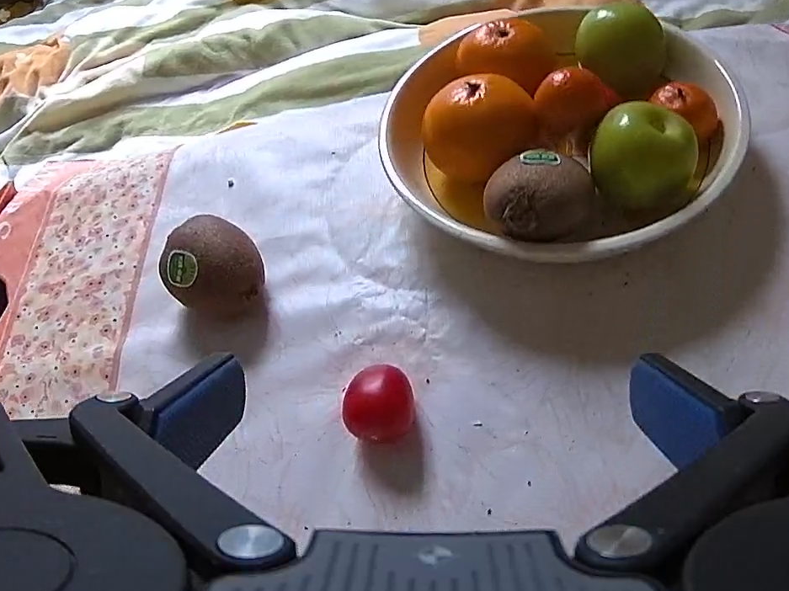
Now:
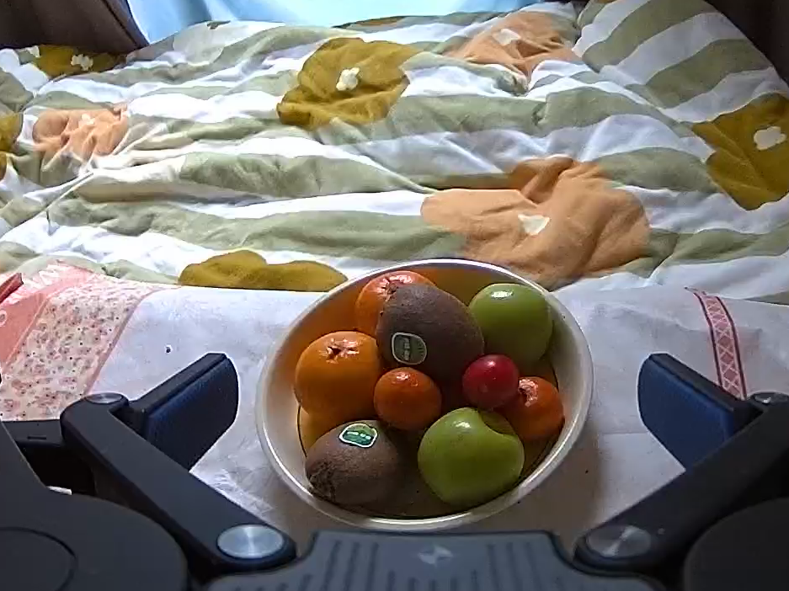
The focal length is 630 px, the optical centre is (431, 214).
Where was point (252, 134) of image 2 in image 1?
[207, 21]
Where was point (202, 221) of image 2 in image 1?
[179, 113]
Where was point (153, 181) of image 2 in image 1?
[114, 88]
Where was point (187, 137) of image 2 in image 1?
[137, 42]
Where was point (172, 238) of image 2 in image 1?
[151, 137]
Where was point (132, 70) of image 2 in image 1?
[55, 5]
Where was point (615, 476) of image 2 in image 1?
[779, 168]
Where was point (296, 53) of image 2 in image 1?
out of view
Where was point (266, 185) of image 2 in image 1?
[240, 60]
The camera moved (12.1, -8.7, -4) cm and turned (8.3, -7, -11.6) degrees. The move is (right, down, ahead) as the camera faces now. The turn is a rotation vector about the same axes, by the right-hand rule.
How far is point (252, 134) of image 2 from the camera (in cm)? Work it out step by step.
In image 1: (207, 21)
Lens distortion: too large to triangulate
Estimated depth ~ 105.0 cm
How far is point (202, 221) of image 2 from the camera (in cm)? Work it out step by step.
In image 1: (179, 113)
Lens distortion: too large to triangulate
Estimated depth ~ 90.1 cm
